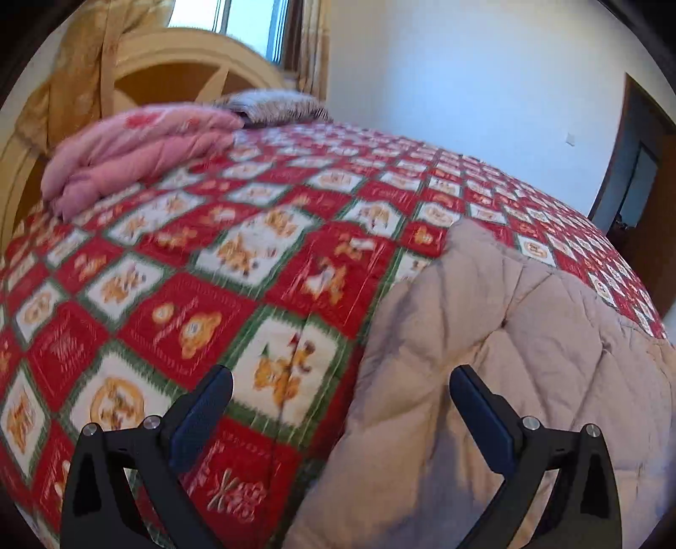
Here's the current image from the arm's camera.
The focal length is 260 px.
What's the z-distance of the surface at 449,214 from the camera? Tell me briefly.
The surface at 449,214 appears at a camera distance of 41.5 cm.
Can you tell how far the surface at 268,286 is from the camera? Tell me briefly.
The range from the camera to the surface at 268,286 is 22.0 cm.
Tell me the distance from the viewpoint to the surface at 125,328. Tell me briefly.
The surface at 125,328 has a depth from the camera of 15.9 cm.
